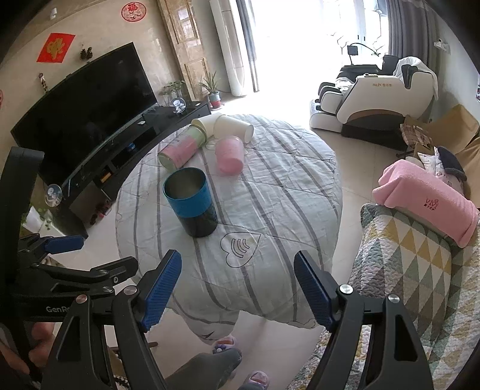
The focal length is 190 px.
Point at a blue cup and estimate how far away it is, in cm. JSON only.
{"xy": [185, 188], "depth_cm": 28.1}
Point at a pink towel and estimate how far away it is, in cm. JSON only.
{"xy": [394, 190], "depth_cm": 54.9}
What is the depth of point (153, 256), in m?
0.312
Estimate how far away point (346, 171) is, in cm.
129.6
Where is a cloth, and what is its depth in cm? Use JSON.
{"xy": [282, 207], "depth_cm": 32.9}
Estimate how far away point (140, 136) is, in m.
1.680
